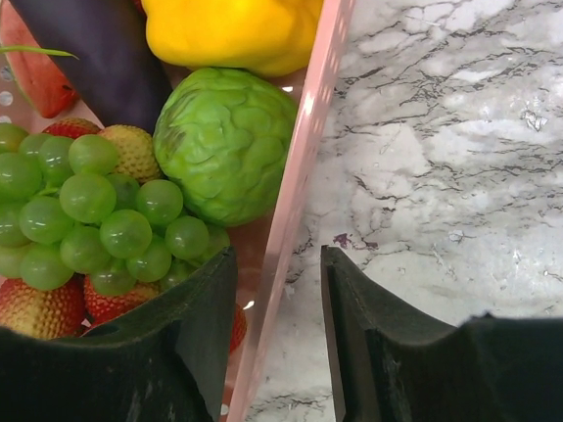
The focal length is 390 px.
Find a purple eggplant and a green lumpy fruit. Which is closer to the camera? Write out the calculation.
Purple eggplant: pixel (77, 37), depth ≈ 17.1 cm
Green lumpy fruit: pixel (224, 141), depth ≈ 15.0 cm
Depths: 15.0 < 17.1
Closer: green lumpy fruit
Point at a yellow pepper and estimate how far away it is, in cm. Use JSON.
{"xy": [235, 14], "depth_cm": 14.4}
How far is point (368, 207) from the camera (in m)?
0.22
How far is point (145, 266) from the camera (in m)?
0.16
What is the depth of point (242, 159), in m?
0.15
